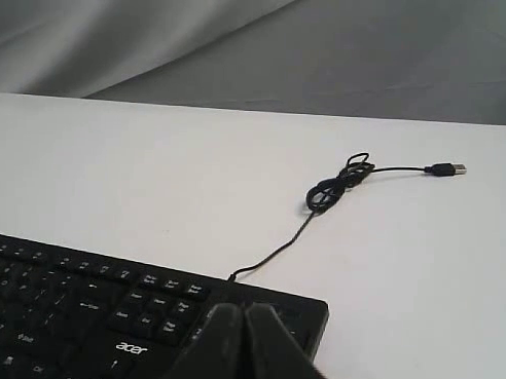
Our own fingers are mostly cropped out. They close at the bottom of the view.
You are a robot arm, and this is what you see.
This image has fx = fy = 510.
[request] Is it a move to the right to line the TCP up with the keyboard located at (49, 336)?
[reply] No
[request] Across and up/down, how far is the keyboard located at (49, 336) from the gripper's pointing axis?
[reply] 127 mm left / 119 mm down
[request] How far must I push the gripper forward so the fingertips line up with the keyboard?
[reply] 201 mm
